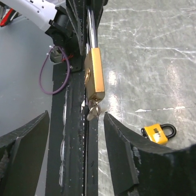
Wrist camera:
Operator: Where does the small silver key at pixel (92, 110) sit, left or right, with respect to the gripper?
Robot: My answer: right.
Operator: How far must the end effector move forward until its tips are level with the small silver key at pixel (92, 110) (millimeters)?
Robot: Still 13 mm.
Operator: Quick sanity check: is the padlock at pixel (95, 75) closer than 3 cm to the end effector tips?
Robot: no
